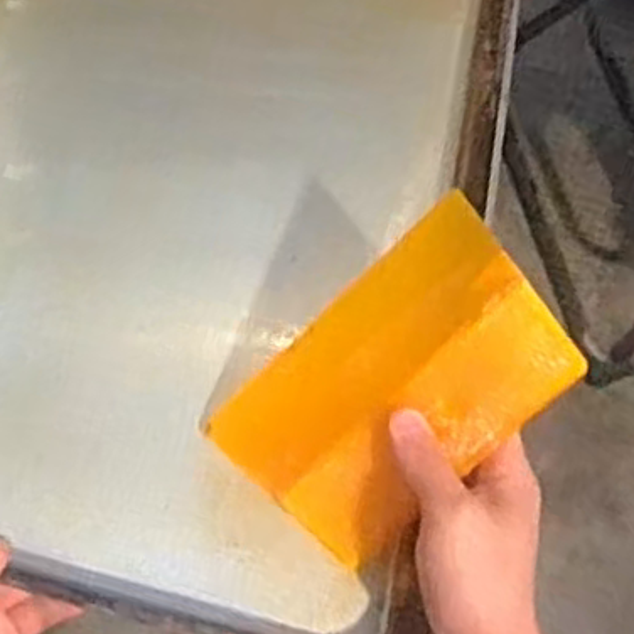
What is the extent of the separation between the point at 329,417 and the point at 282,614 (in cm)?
10.8

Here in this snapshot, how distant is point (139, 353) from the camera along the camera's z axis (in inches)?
24.89

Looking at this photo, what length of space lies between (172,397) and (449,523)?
0.605ft

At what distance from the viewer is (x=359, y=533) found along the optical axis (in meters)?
0.588

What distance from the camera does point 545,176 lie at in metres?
1.936

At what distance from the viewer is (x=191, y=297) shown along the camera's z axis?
2.153 ft

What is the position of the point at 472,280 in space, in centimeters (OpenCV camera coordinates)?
(8.1, -2.0, 56.5)

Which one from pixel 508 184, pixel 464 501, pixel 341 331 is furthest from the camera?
pixel 508 184

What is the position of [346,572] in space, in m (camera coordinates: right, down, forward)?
(0.014, 0.139, 0.587)

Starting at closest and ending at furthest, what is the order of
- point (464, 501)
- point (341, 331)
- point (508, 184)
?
1. point (464, 501)
2. point (341, 331)
3. point (508, 184)

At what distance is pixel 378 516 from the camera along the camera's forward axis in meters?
0.587

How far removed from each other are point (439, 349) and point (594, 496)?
1.339 metres

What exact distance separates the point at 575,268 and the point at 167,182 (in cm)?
132.0

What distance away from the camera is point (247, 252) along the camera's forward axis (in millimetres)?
675

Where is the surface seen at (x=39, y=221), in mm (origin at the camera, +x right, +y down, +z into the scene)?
(-184, -63, 667)

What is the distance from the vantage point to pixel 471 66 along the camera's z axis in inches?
30.54

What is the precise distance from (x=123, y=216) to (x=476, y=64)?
0.289 meters

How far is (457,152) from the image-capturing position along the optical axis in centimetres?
73.8

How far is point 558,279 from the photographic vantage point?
1895mm

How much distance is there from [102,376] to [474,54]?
37.5cm

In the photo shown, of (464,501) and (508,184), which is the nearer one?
(464,501)

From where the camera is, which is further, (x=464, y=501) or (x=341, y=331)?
(x=341, y=331)
